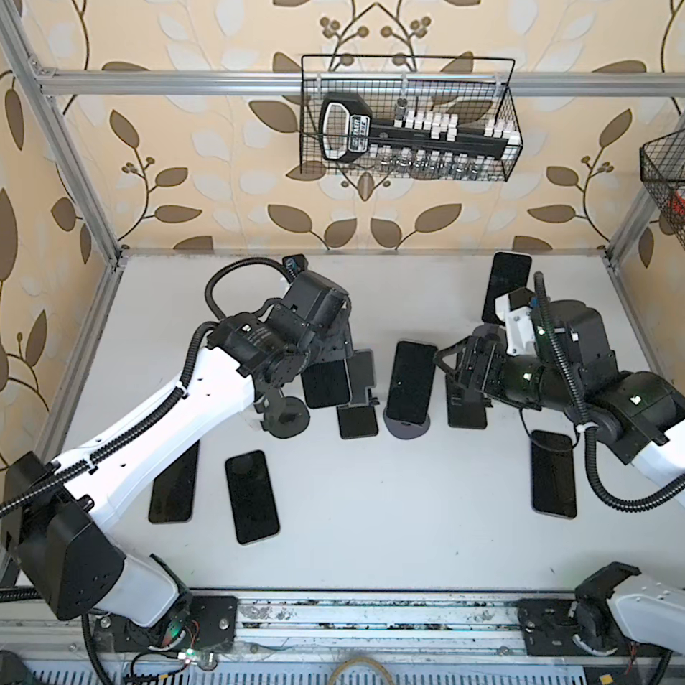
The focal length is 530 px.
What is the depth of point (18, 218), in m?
0.918
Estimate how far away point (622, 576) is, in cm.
66.0
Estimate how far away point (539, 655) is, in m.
0.727
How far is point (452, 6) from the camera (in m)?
0.852
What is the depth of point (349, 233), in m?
1.231
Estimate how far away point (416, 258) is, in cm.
121.7
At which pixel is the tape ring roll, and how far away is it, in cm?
(362, 659), 73.4 cm
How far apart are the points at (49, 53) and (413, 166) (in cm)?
66.4
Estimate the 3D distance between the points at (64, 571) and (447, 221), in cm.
100.3
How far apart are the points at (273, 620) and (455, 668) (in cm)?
25.9
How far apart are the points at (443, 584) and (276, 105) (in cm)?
85.7
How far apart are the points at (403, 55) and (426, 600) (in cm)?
88.2
